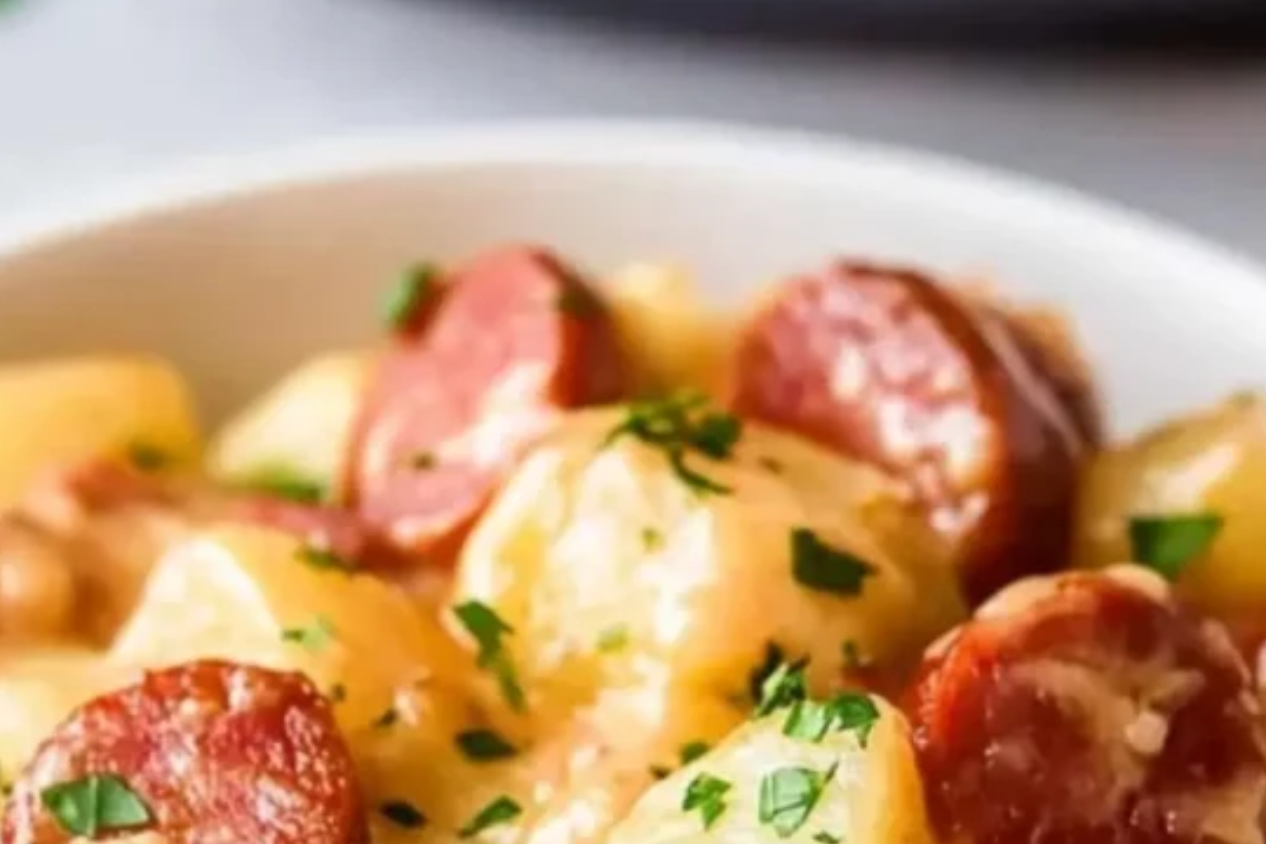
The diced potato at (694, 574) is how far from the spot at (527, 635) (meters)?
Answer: 0.017 meters
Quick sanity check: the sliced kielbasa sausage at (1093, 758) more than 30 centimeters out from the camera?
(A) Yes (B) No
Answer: A
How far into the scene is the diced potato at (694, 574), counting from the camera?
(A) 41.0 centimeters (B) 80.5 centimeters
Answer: A
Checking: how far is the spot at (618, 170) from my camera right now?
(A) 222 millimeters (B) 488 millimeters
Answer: B
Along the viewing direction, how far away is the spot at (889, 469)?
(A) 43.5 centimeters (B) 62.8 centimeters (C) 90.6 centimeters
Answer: A
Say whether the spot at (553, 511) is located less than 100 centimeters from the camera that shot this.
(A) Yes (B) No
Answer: A
